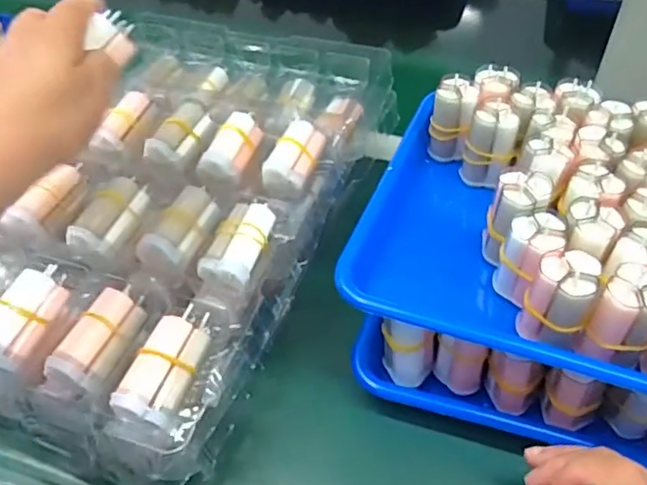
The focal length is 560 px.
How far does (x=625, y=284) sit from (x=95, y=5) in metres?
0.369

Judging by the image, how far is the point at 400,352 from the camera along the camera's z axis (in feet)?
1.298

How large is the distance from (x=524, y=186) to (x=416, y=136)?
13.4cm

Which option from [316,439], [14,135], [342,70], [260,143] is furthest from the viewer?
[342,70]

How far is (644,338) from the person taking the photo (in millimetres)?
302

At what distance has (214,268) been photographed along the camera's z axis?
375mm

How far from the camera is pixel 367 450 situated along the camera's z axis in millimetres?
428

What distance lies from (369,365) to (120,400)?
17.2 cm

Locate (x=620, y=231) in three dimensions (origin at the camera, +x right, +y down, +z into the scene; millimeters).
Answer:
(179, -7, 325)

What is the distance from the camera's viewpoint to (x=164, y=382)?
325mm

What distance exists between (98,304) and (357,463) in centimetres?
22.4

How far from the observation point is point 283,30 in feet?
3.303

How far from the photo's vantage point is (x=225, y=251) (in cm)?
38.2

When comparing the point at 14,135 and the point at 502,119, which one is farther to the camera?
the point at 502,119

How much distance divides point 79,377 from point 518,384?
0.275 m

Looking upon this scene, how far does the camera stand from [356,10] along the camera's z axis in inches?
37.48

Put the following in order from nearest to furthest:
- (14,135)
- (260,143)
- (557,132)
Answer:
(14,135) < (557,132) < (260,143)

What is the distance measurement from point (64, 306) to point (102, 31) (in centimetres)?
18.2

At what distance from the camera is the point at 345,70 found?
1.831 feet

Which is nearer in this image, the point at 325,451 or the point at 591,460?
the point at 591,460

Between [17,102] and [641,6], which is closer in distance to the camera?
[17,102]

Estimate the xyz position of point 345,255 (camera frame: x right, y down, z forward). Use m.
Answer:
(0.015, 0.009, 0.378)

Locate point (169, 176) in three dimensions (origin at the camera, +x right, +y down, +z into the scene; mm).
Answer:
(-136, -59, 506)
